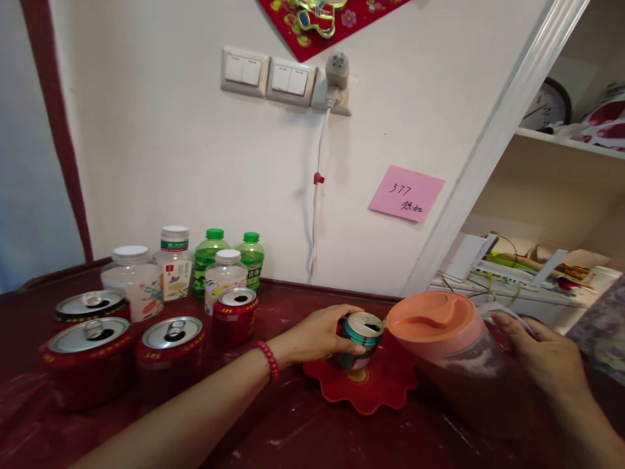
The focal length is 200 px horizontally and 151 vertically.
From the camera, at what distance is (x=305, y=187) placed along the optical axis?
48.6 centimetres

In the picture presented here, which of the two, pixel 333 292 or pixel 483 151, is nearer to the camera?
pixel 483 151

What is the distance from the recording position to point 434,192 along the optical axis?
0.444m

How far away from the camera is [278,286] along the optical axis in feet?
1.921

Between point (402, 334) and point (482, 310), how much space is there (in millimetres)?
109

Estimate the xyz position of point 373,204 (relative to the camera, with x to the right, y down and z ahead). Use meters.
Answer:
(0.148, -0.096, 0.473)

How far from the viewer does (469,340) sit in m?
0.207

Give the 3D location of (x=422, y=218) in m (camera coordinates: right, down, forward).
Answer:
(0.271, -0.053, 0.468)

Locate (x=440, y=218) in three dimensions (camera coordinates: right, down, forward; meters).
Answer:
(0.315, -0.052, 0.462)

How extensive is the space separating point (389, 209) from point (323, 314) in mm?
335

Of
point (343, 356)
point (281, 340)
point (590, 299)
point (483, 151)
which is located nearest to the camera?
point (281, 340)

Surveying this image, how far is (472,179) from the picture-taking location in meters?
0.418

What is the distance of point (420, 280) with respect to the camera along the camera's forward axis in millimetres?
536

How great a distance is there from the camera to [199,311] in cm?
47.5

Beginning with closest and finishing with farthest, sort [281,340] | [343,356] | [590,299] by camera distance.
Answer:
[281,340]
[343,356]
[590,299]

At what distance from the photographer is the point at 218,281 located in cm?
40.3

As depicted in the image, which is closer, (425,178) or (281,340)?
(281,340)

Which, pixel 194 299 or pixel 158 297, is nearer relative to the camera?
pixel 158 297

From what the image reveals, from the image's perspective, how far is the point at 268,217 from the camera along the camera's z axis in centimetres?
53.3

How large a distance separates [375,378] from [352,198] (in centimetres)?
45.2

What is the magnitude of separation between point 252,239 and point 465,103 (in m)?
0.577

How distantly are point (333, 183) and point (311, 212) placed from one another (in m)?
0.105

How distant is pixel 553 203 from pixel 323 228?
1103 mm
